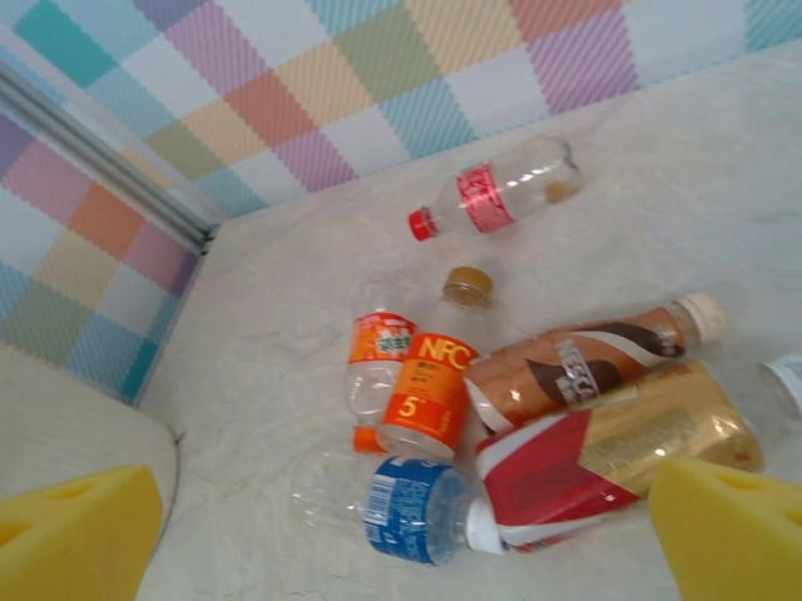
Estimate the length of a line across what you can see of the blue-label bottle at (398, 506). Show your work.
Real size ≈ 6.0 cm
Edges: (391, 554), (406, 458)
Size in the image = √((406 − 391)² + (554 − 458)²) = 97 px
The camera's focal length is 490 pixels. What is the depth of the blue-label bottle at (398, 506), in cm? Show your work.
Depth = focal length × real size ÷ size in the image = 490 × 6.0 ÷ 97 = 30.3 cm
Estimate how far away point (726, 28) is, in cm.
42.6
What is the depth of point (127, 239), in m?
0.76
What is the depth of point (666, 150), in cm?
41.8
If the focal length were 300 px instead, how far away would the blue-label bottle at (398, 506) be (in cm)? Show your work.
Depth = focal length × real size ÷ size in the image = 300 × 6.0 ÷ 97 = 18.6 cm
